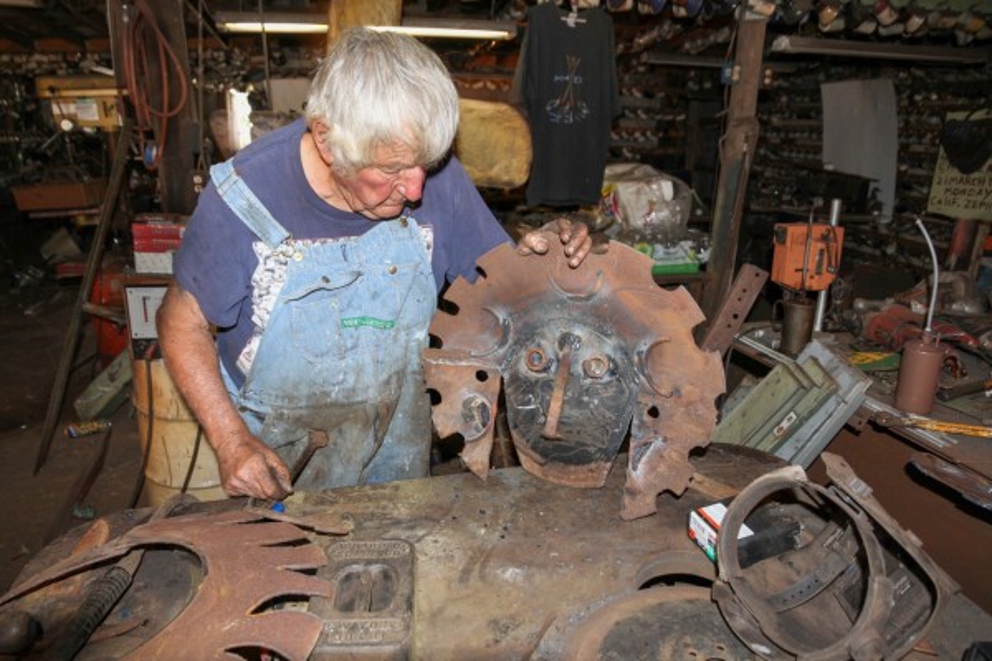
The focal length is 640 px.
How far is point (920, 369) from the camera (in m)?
2.40
